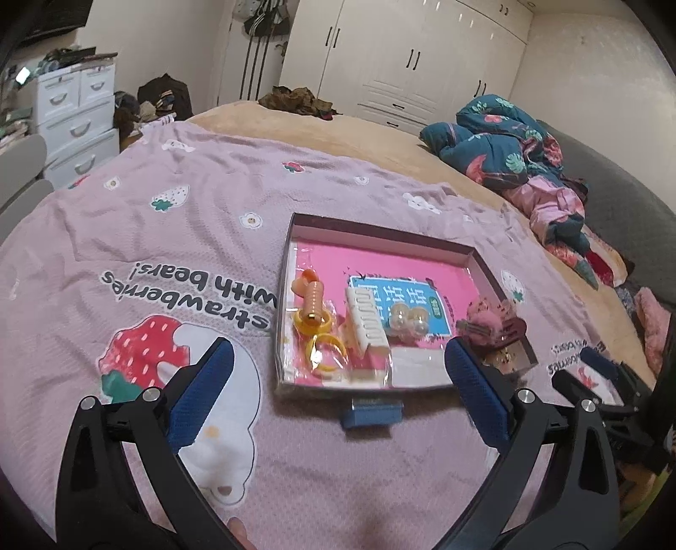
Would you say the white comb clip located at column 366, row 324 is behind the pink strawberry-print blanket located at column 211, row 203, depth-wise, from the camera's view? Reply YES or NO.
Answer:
NO
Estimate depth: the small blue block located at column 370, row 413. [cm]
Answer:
17.4
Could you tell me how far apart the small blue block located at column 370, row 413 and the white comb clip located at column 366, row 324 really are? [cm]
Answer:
8.0
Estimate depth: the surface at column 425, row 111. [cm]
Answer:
220.7
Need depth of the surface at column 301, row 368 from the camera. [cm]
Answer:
21.7
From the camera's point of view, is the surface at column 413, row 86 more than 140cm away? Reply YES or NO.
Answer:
YES
